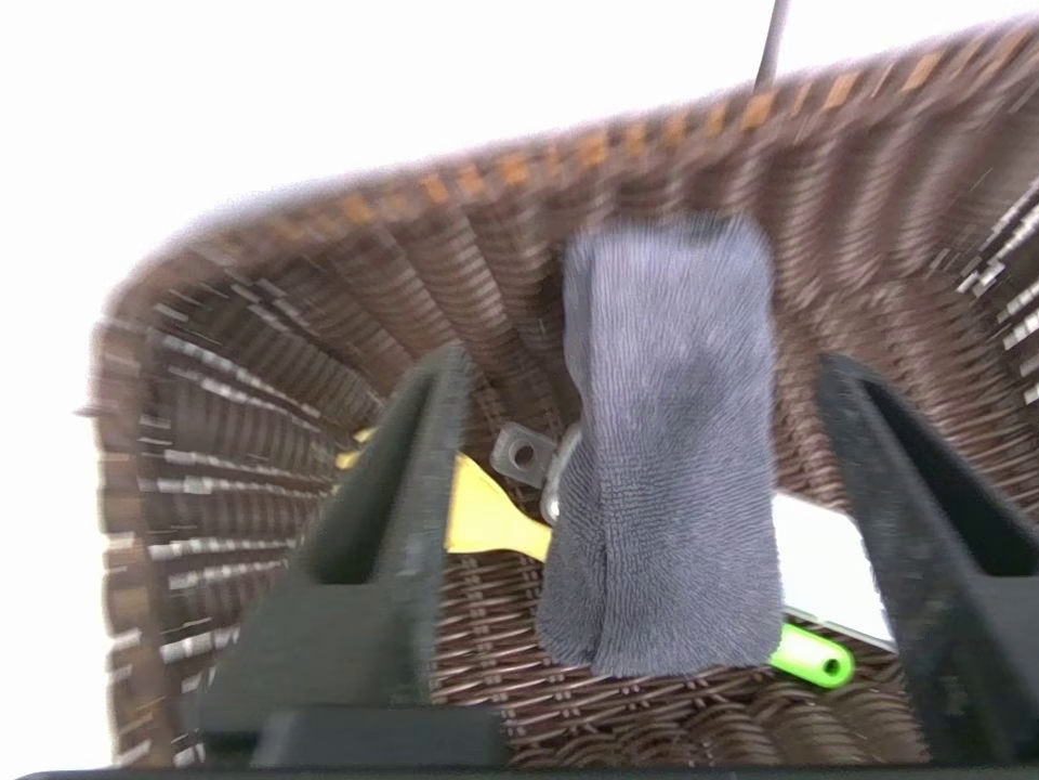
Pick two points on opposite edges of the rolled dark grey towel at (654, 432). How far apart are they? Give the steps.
True size ≈ 13.4 cm
Edge pixels: (649, 225), (662, 676)
Size in the image = √((662 − 649)² + (676 − 225)²) = 451 px
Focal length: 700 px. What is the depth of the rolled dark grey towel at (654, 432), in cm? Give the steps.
Depth = focal length × true size / size in the image = 700 × 13.4 / 451 = 20.8 cm
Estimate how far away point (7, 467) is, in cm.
29.5
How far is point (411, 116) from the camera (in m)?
0.17
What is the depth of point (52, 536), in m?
0.28
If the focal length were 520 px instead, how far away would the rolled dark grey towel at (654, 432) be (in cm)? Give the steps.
Depth = focal length × true size / size in the image = 520 × 13.4 / 451 = 15.5 cm
